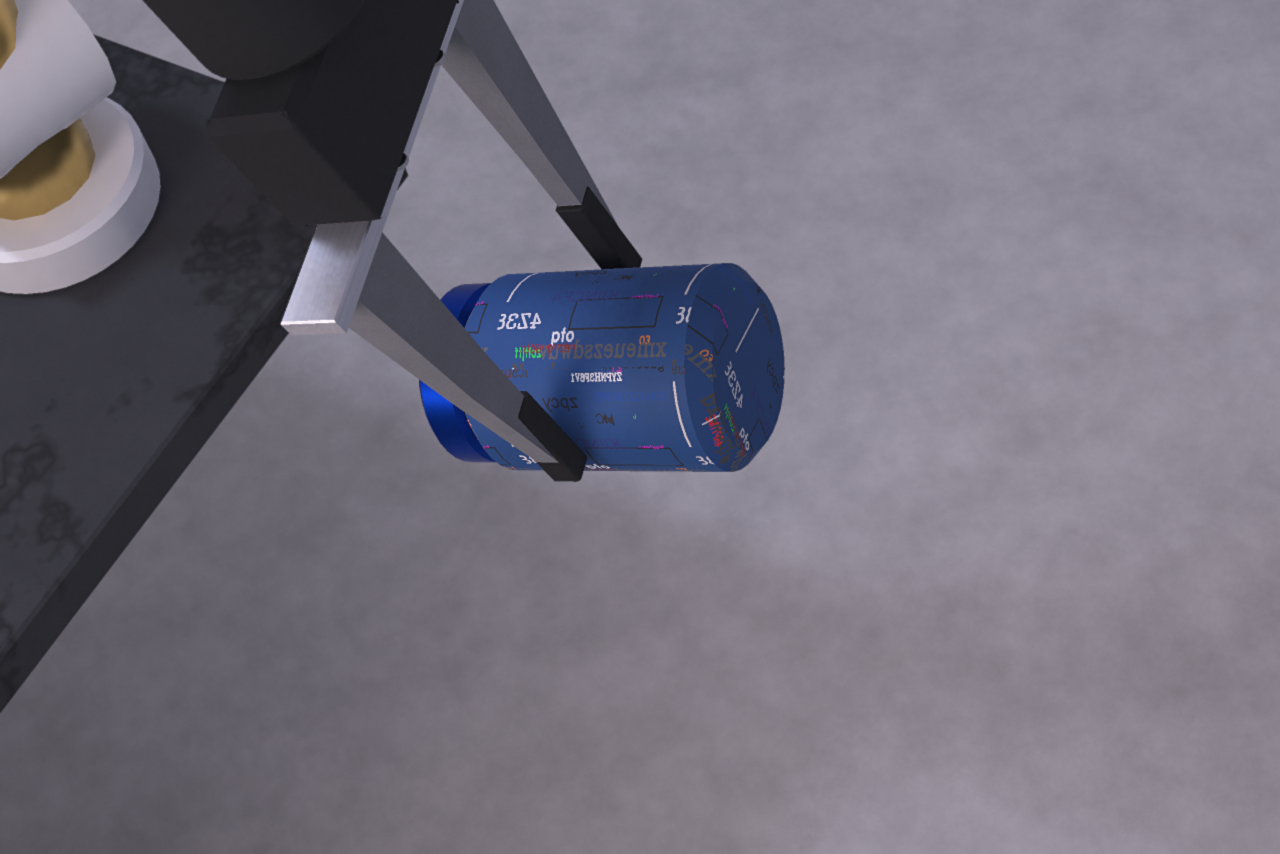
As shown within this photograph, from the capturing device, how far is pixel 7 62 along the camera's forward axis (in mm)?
918

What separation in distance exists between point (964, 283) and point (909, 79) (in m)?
0.270

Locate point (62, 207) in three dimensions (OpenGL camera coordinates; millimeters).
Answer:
(-306, 116, -996)

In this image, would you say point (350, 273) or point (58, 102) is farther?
point (58, 102)

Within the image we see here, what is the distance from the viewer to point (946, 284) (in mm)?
1798

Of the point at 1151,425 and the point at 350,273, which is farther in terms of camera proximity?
the point at 1151,425

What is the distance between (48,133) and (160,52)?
3.935ft

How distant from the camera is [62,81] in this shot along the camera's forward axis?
938 mm

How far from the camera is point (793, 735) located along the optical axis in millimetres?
1566

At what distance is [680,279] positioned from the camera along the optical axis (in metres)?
0.564

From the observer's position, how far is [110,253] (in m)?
1.006

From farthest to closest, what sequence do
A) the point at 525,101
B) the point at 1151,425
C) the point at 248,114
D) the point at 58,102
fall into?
1. the point at 1151,425
2. the point at 58,102
3. the point at 525,101
4. the point at 248,114

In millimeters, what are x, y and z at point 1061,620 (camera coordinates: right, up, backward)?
(357, -164, -1593)

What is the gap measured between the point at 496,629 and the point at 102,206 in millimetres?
740

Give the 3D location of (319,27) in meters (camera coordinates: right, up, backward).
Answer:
(-0.075, 0.094, -0.440)

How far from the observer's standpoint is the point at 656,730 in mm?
1583

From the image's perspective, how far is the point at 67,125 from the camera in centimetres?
97.4

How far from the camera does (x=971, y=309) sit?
70.01 inches

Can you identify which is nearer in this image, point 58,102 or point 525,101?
point 525,101

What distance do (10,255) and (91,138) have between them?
83 millimetres

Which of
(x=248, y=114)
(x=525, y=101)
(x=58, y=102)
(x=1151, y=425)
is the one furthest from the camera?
(x=1151, y=425)

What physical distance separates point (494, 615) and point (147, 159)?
72.5cm

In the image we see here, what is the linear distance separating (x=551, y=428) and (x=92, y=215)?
1.691 ft
